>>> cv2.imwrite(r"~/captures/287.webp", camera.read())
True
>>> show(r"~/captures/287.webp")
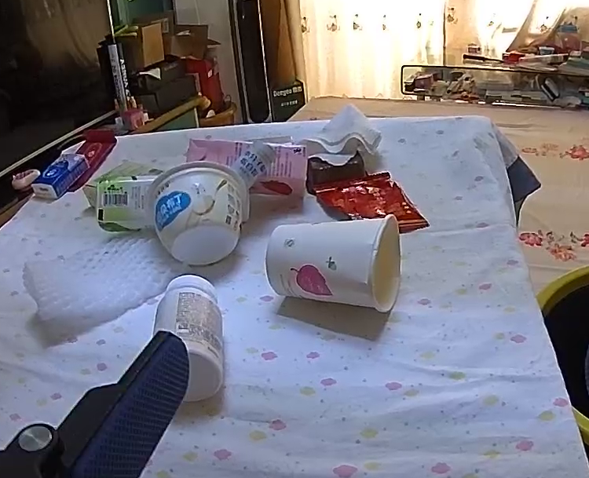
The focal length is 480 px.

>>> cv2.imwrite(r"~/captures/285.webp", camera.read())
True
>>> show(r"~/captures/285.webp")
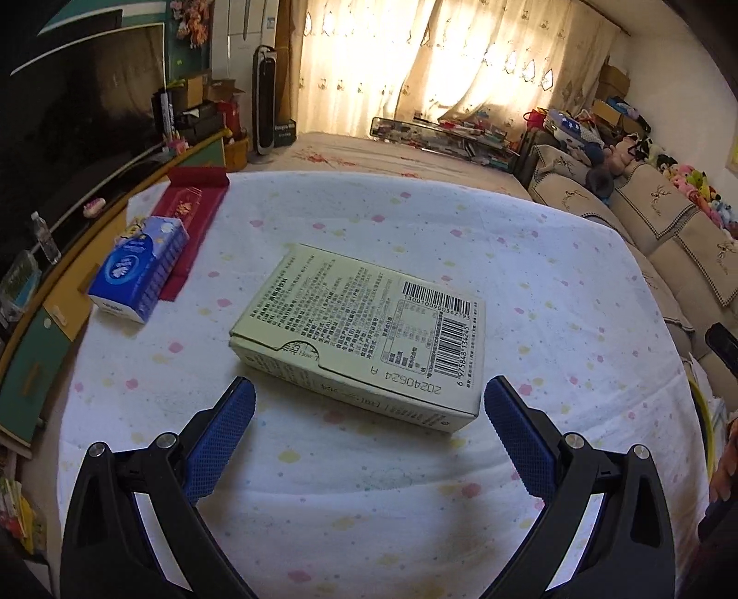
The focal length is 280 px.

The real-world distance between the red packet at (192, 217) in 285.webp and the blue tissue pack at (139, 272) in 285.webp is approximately 75 millimetres.
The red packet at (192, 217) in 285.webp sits 193 millimetres from the camera.
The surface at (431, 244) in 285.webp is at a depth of 224 millimetres.
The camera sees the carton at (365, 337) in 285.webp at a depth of 127 millimetres.
